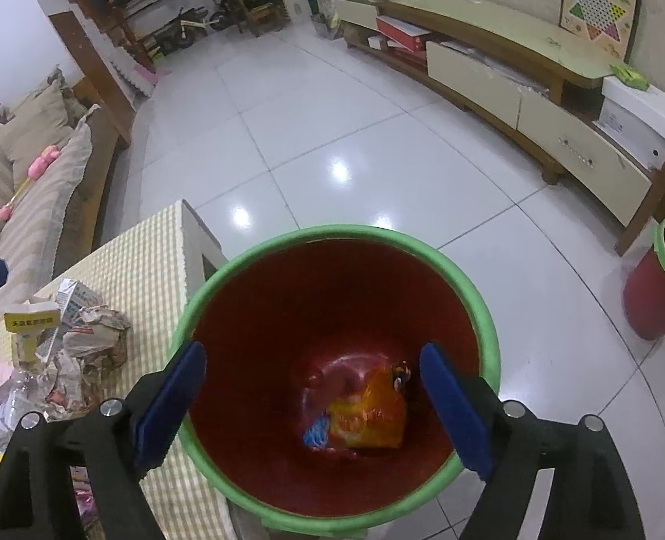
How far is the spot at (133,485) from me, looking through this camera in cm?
4.3 cm

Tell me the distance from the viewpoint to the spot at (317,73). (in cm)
150.5 cm

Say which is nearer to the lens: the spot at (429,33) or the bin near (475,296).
the bin near (475,296)

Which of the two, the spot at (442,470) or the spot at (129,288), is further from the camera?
the spot at (129,288)

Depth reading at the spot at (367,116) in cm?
117.6 cm

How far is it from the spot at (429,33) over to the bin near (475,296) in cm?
125.3 cm

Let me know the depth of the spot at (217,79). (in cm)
186.4 cm

